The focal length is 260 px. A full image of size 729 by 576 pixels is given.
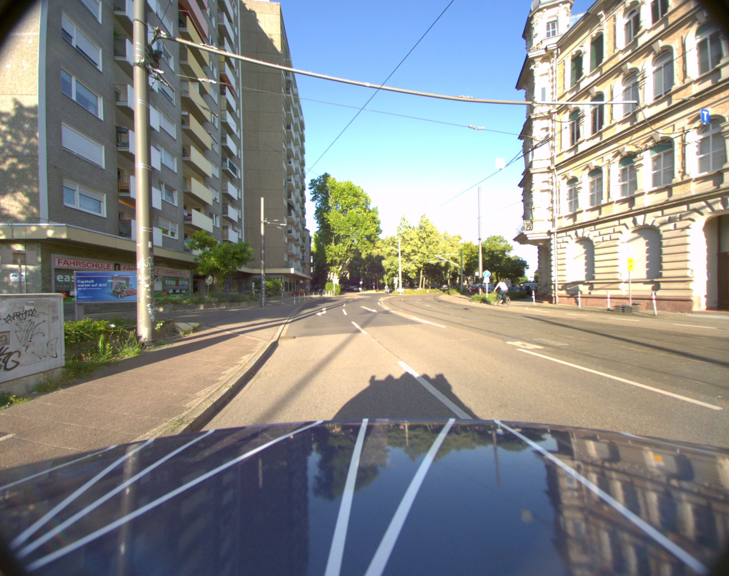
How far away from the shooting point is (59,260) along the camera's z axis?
12286 mm

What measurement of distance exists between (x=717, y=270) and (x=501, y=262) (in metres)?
51.6

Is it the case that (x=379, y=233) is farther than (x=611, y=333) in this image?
Yes

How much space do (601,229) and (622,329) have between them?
8366 millimetres

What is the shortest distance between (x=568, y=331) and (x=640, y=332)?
2.14m

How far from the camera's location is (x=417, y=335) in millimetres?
8471

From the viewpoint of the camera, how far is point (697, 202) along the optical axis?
1080cm

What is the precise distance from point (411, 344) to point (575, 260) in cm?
1528

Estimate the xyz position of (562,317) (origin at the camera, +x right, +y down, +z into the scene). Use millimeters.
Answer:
(9650, 1307, 12562)

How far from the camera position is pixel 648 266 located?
12636mm

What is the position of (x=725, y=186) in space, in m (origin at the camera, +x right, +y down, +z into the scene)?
(14.25, -4.12, 10.15)

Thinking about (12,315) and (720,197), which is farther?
(720,197)

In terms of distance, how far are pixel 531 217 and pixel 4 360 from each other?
24.3 m

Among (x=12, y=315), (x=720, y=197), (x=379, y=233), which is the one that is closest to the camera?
(x=12, y=315)

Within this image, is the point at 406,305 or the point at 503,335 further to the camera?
the point at 406,305

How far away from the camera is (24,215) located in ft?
37.3

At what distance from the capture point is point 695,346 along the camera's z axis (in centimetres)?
641

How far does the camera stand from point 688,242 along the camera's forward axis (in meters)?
11.1

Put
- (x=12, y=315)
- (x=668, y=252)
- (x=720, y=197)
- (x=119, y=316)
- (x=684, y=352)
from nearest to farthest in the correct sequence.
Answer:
(x=12, y=315) → (x=684, y=352) → (x=720, y=197) → (x=668, y=252) → (x=119, y=316)

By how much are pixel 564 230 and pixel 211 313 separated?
22.5 metres

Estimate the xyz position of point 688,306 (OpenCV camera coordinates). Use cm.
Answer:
(1402, 67, 1111)

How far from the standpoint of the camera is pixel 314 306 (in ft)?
71.7

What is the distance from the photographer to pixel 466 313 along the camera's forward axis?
14.7m
